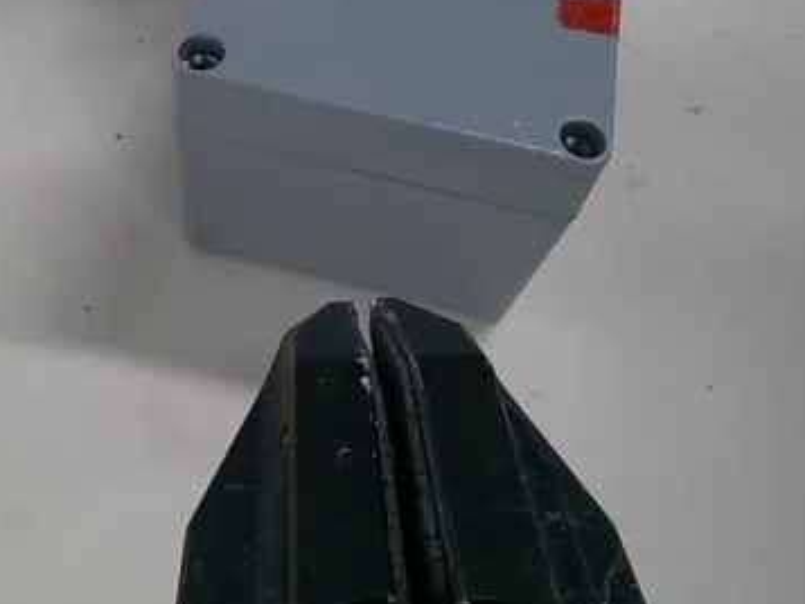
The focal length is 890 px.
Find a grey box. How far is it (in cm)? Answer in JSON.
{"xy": [397, 50], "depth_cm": 14.3}
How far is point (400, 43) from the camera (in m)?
0.144
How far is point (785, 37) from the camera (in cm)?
22.6
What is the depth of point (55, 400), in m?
0.166
